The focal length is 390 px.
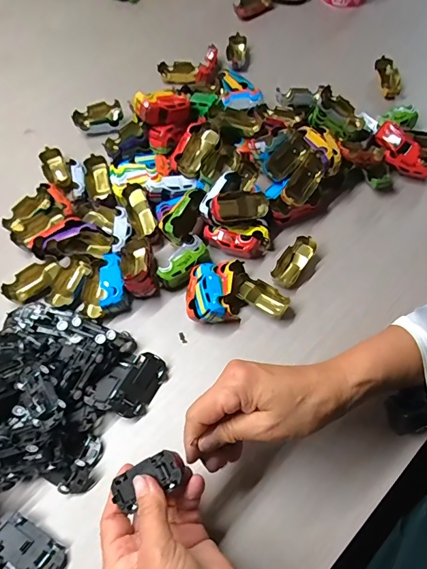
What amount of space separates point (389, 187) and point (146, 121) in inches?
11.91

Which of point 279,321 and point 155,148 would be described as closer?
point 279,321

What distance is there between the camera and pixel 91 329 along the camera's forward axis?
15.92 inches

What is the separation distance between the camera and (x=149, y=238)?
47.1 centimetres

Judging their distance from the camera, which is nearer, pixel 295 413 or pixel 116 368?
pixel 295 413

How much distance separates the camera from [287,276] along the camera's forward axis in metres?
0.440

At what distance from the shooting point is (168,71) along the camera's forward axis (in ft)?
2.093

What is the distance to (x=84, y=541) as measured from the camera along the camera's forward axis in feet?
1.075

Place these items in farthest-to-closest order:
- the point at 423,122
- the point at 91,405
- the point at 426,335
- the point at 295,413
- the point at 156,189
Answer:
the point at 423,122 → the point at 156,189 → the point at 91,405 → the point at 426,335 → the point at 295,413

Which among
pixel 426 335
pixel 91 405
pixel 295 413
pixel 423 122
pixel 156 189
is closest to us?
pixel 295 413

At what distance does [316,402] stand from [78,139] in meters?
0.503

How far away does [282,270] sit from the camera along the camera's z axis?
451 millimetres

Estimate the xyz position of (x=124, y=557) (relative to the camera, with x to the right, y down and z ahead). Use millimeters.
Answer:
(-61, 190, 255)

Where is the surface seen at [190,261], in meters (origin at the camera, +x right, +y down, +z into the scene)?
(-0.021, -0.021, 0.440)

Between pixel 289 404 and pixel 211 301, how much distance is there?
6.37 inches

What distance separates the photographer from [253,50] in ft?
2.174

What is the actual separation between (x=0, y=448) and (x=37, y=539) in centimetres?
8.3

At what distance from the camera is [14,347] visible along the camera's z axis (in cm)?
39.7

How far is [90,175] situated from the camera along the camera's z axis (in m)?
0.541

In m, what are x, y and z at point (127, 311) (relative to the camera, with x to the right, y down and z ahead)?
(-0.090, 0.034, 0.443)

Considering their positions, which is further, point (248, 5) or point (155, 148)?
point (248, 5)

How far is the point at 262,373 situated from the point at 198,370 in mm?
131

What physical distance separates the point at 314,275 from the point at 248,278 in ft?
0.243
